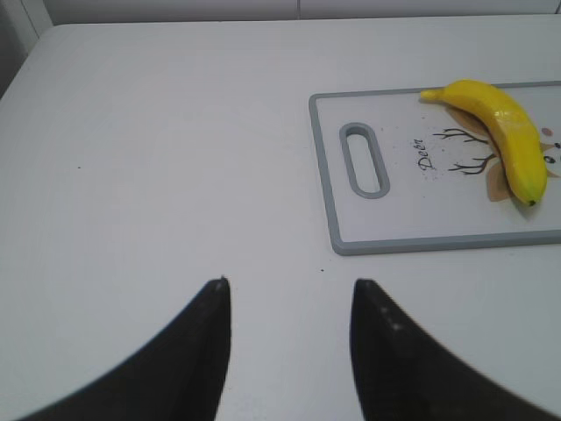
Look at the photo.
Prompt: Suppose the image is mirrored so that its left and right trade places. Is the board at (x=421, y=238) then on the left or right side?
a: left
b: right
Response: a

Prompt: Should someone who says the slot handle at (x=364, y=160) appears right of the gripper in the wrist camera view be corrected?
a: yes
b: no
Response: b

